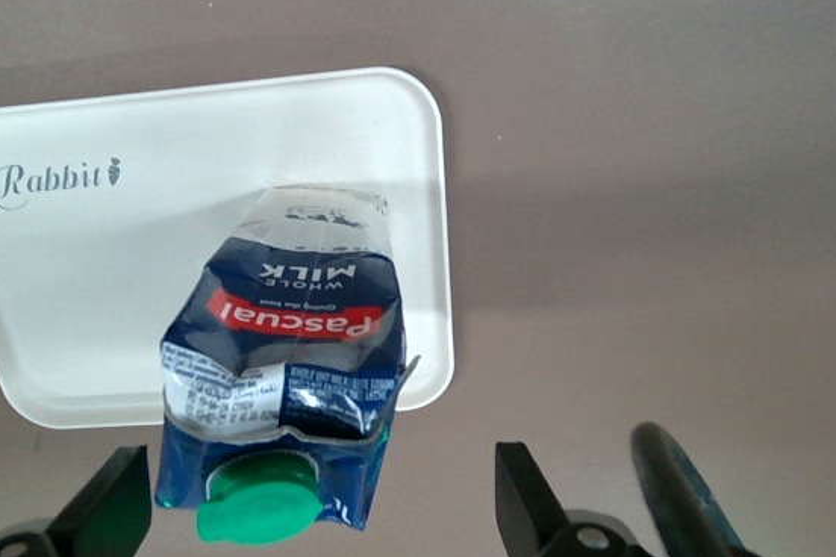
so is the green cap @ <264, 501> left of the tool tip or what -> Yes
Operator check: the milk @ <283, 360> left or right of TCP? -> Left
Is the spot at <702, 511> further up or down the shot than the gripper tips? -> Down
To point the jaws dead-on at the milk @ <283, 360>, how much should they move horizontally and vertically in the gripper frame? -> Left 0.4 inches, then up 1.0 inches
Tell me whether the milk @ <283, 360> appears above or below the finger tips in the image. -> Above
